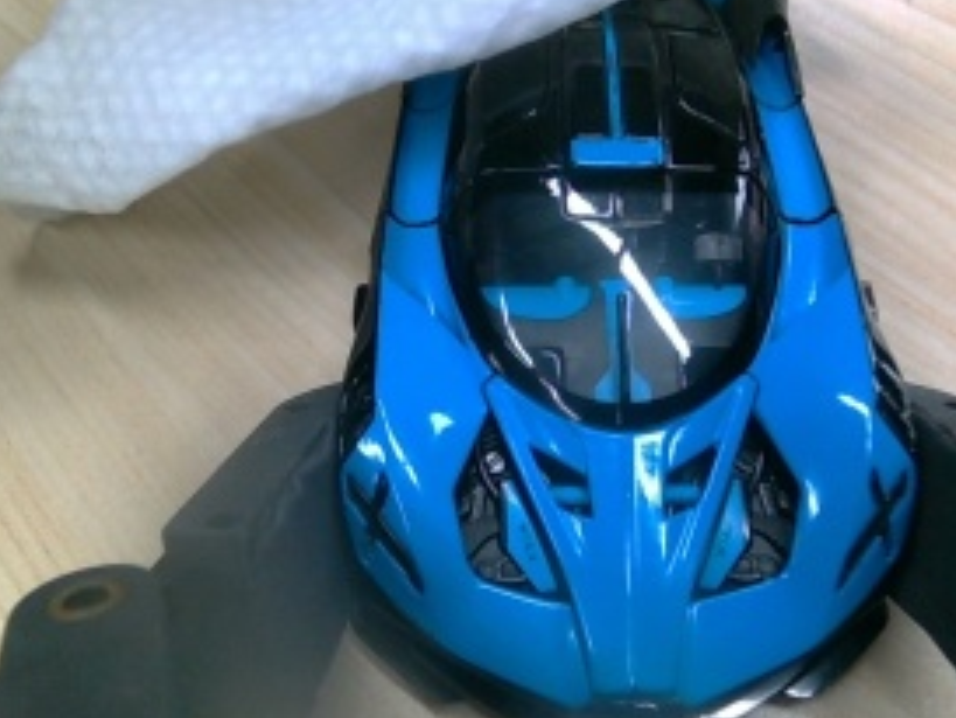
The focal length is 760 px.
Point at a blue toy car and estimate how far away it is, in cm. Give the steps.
Pixel: (628, 467)
Endpoints: (341, 460), (865, 304)
Size in the image = √((865 - 341)² + (460 - 304)²) = 547 px
Physical size ≈ 5.8 cm
Depth = focal length × physical size / size in the image = 760 × 5.8 / 547 = 8.1 cm
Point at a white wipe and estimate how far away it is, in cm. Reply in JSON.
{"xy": [187, 57], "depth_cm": 11.1}
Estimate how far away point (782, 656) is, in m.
0.072
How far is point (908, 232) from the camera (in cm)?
13.2
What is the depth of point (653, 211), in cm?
8.4
